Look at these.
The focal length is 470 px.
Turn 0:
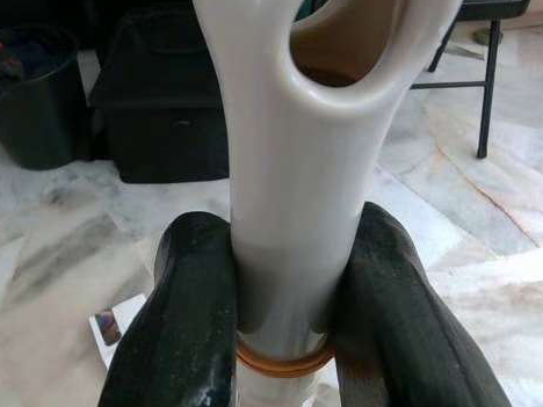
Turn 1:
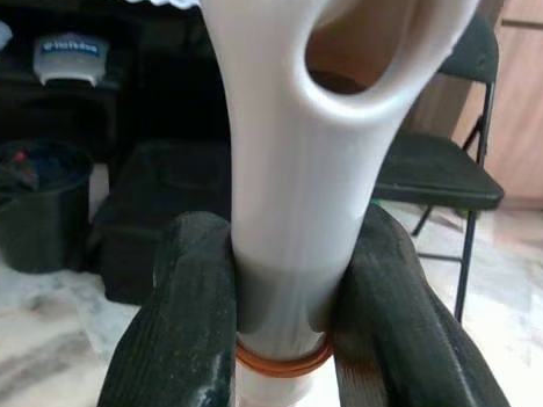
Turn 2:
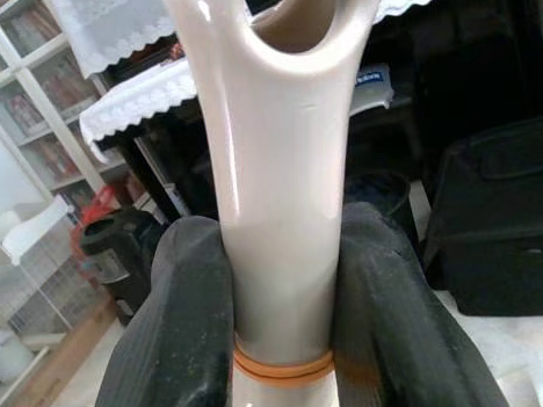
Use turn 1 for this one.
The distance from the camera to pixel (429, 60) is 6.7cm.
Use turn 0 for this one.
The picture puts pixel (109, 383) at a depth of 6.1cm.
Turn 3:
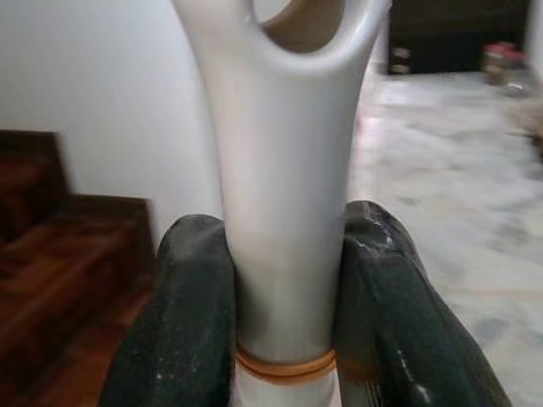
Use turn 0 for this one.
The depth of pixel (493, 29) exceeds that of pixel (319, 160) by 100.3cm.
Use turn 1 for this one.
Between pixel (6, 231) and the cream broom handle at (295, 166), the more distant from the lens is pixel (6, 231).
